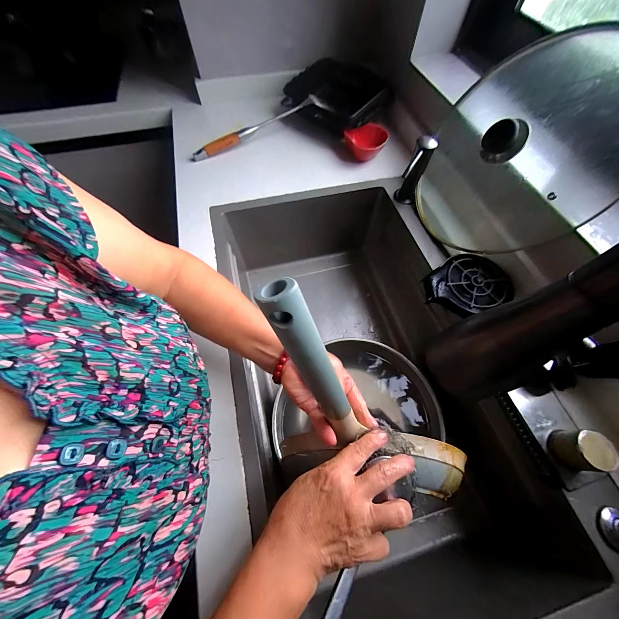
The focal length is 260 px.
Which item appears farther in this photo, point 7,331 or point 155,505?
point 155,505

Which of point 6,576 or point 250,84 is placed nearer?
point 6,576

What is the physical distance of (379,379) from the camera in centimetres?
58.9

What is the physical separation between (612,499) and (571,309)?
0.397 metres

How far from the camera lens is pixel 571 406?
1.184ft

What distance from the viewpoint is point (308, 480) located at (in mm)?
250

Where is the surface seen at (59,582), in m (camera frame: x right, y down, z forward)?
(-0.126, 0.137, 0.132)

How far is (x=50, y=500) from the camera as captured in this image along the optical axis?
14.0 cm

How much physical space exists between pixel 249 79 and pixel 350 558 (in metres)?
0.978

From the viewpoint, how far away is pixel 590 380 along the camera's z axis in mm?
352

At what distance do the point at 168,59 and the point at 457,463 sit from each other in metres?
1.090

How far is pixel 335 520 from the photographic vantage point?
227mm

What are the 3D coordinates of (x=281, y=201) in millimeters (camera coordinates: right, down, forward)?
(-60, -237, 575)

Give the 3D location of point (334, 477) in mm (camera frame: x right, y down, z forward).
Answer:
(23, 155, 241)

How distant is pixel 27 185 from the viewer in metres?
0.163

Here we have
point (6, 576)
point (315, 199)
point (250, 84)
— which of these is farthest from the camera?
point (250, 84)

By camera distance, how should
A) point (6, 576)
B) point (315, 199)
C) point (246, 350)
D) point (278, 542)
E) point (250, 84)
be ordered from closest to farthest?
point (6, 576), point (278, 542), point (246, 350), point (315, 199), point (250, 84)

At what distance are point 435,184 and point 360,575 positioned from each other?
72.8 cm

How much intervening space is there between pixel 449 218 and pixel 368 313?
27.5 cm

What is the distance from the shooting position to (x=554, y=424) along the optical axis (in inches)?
14.43

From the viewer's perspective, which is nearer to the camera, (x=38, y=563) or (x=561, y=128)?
(x=38, y=563)

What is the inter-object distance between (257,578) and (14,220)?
29.8cm

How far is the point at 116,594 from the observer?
160 millimetres
